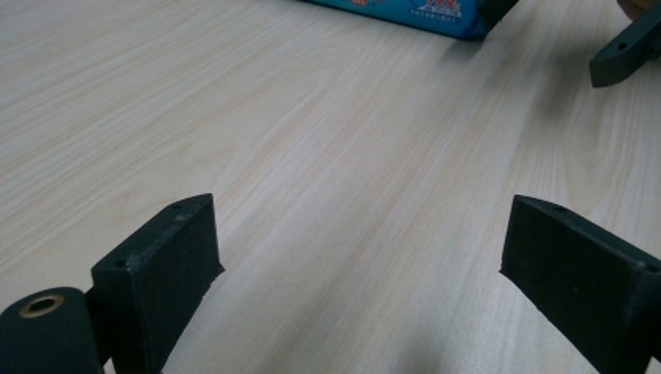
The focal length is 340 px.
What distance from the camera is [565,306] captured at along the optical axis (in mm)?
75

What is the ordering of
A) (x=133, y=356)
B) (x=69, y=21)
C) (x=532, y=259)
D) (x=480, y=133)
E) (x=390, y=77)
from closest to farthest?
(x=133, y=356)
(x=532, y=259)
(x=480, y=133)
(x=390, y=77)
(x=69, y=21)

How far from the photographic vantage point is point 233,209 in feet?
0.504

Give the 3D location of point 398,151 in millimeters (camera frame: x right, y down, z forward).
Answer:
(37, -18, 180)

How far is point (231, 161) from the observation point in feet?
0.567

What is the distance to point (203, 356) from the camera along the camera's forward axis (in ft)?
0.376

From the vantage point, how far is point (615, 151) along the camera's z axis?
18.6 cm

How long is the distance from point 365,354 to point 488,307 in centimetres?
5.1

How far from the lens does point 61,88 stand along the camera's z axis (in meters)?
0.209

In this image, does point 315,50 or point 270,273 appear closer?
point 270,273

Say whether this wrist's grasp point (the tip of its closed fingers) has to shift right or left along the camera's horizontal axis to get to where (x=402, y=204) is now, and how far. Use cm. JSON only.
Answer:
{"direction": "right", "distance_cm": 2.4}

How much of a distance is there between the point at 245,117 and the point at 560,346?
0.589ft

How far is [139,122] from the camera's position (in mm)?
190

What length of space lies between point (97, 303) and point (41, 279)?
0.327 feet

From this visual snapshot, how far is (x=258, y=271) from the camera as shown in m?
0.135

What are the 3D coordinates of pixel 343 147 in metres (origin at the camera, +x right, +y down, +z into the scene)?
(0.008, -0.021, 0.181)

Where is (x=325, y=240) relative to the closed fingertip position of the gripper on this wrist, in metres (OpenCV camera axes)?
(-0.012, 0.017, 0.032)

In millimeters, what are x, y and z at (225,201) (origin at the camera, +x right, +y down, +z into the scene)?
(-48, 7, 156)

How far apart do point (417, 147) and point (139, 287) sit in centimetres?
15.3

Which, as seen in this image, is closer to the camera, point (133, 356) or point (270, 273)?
point (133, 356)

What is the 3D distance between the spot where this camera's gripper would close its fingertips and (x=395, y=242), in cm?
4.1

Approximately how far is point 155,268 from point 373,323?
84 millimetres

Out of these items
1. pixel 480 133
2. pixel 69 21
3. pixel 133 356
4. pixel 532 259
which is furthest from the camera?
pixel 69 21

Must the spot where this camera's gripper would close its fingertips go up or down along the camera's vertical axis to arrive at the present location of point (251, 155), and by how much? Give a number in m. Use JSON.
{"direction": "up", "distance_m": 0.023}

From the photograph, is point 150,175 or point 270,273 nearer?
point 270,273

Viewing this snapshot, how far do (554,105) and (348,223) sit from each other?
162 millimetres

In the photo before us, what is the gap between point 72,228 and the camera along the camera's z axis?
0.476 feet
